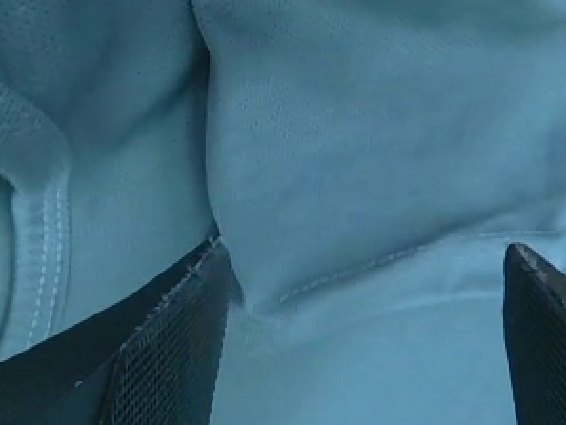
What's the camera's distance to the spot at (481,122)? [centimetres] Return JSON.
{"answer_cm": 20.4}
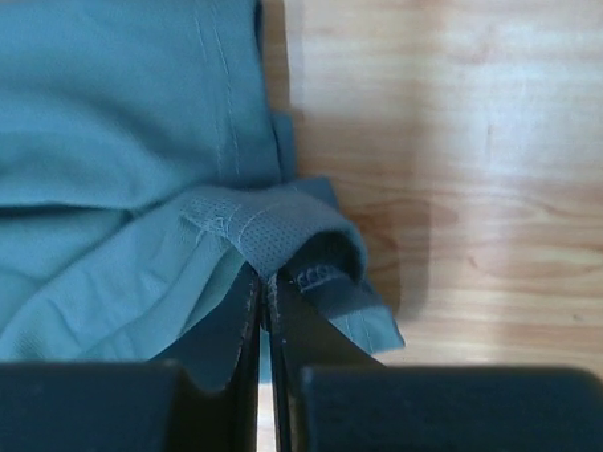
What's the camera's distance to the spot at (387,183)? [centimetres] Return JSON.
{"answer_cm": 18.2}
